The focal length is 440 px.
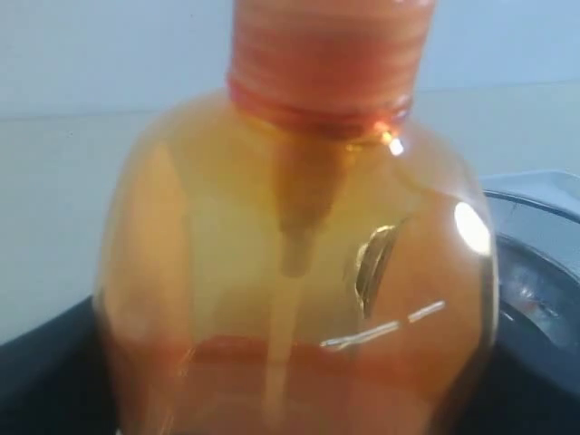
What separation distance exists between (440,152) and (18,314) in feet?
1.491

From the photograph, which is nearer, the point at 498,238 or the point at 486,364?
the point at 486,364

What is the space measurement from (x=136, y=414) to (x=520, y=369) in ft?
0.255

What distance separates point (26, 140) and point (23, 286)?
223 mm

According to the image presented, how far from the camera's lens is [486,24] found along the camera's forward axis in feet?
2.153

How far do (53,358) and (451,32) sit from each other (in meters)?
0.682

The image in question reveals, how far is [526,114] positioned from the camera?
2.170 feet

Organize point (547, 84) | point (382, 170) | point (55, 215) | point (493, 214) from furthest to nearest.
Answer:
point (547, 84) → point (382, 170) → point (55, 215) → point (493, 214)

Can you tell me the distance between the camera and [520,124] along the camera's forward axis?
631mm

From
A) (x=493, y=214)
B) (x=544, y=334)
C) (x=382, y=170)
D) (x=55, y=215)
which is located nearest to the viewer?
(x=544, y=334)

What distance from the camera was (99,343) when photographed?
0.254 ft

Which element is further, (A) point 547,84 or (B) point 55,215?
(A) point 547,84

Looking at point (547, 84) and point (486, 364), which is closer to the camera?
point (486, 364)

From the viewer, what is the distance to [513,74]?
739mm

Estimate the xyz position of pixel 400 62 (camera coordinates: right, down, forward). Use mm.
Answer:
(163, -197, 652)

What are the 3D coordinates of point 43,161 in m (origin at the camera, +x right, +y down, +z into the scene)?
(-0.243, -0.036, 0.449)

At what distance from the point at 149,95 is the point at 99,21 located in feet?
0.319

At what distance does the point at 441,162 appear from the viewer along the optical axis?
1.705ft

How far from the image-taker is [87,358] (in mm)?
72

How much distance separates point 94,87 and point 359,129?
1.064 feet

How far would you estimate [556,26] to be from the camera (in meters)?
0.708

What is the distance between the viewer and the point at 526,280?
29.5 centimetres

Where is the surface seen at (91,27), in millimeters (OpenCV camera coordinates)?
(-207, -178, 473)
